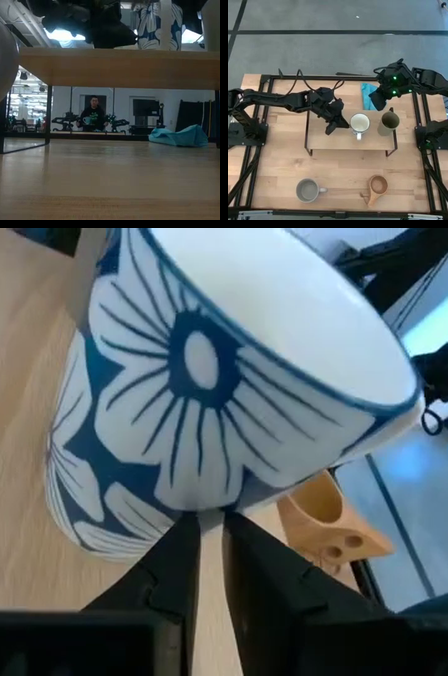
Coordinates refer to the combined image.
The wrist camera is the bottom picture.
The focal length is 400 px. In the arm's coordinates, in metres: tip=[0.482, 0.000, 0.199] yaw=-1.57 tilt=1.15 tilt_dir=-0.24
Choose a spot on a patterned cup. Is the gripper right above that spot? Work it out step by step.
Patterned cup: pixel (201, 390)
Spot straight below the gripper: (206, 527)
Gap right in the picture: about -0.023 m
Gap up in the picture: about 0.006 m
Picture right, in the arm's axes = (cos(yaw), sin(yaw)) = (cos(-1.57), sin(-1.57)) = (0.001, -1.000)
Picture up, in the arm's axes = (-sin(yaw), cos(yaw)) = (1.000, 0.001)
Move = gap right * picture right + gap up * picture up = -0.023 * (0.001, -1.000) + 0.006 * (1.000, 0.001) = (0.006, 0.023) m
Goal = tip + move = (0.482, 0.000) + (0.006, 0.023) = (0.488, 0.023) m
Distance to move = sqrt(0.006^2 + 0.023^2) = 0.024 m
Lined up (within 0.02 m)? 0.024 >= 0.02, so no
